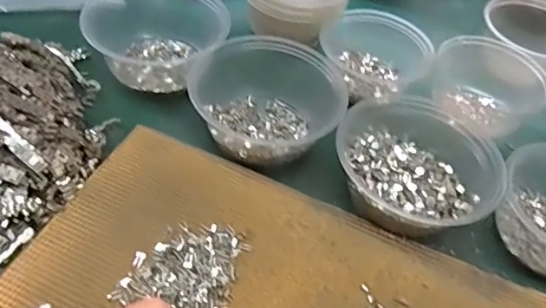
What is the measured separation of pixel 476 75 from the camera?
602mm

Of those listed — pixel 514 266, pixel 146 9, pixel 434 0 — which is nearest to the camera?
pixel 514 266

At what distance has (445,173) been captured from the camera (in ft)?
1.426

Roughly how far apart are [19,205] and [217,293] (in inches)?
6.29

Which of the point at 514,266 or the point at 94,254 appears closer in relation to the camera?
the point at 94,254

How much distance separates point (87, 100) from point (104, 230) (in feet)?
0.486

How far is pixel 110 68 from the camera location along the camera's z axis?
0.466 metres

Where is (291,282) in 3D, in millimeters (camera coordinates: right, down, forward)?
(14, 95, 367)

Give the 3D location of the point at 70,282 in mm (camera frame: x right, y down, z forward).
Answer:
(-141, 89, 347)

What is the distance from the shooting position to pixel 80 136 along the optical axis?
40.9 centimetres

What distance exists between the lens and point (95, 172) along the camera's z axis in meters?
0.407

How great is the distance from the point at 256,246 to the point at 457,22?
500mm

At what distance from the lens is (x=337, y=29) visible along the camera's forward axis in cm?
50.9

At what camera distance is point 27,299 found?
13.06 inches

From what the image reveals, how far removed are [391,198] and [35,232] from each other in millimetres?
271

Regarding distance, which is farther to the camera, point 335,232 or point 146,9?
point 146,9

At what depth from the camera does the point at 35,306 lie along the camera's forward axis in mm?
330

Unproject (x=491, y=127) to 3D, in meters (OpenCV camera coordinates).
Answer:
(0.226, -0.027, 0.506)

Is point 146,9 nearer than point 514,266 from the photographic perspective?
No

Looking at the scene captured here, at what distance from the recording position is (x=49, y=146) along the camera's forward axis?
38.5 centimetres

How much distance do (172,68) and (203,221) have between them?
173mm

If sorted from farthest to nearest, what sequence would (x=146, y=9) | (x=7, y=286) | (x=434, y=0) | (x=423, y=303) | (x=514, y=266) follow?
(x=434, y=0)
(x=146, y=9)
(x=514, y=266)
(x=423, y=303)
(x=7, y=286)

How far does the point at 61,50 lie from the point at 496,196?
1.379 feet
